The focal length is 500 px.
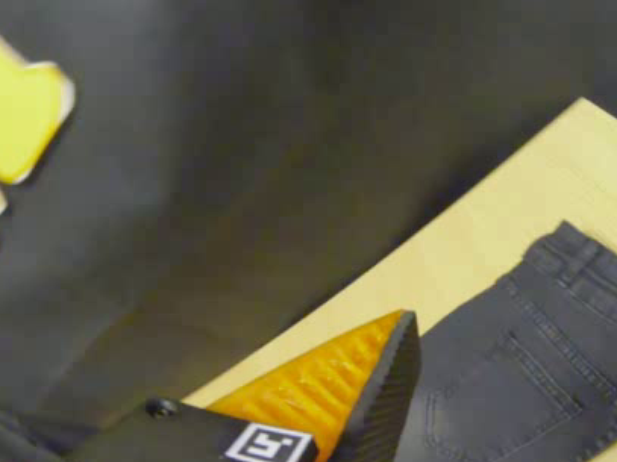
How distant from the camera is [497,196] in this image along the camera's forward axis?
0.397 meters

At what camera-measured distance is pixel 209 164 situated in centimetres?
39.3

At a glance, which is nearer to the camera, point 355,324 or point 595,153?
point 595,153

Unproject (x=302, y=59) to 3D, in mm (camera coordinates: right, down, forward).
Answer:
(-10, -139, 340)

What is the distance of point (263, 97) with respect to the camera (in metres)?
0.358

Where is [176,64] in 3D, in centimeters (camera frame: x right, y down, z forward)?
(-10.7, -12.7, 33.6)

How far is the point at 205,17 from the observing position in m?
0.314

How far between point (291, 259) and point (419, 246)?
124 millimetres

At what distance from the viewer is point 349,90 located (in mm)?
361

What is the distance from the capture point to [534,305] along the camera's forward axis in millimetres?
302

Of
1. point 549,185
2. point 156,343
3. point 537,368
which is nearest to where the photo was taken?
point 537,368

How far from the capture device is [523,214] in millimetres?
363

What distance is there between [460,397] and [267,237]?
0.229m

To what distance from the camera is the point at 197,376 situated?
56.8cm

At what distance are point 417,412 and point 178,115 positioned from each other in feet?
0.985

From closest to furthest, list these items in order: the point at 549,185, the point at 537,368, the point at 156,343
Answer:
1. the point at 537,368
2. the point at 549,185
3. the point at 156,343

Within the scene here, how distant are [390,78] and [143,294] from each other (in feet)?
1.130

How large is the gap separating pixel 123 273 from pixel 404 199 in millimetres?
295

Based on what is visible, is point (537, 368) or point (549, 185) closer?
point (537, 368)

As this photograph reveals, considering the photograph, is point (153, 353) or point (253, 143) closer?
point (253, 143)

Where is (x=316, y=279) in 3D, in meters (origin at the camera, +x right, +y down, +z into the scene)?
(0.006, 0.055, 0.493)

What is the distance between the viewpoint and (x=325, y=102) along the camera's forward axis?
36.6 cm

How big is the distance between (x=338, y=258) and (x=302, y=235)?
4.9 cm
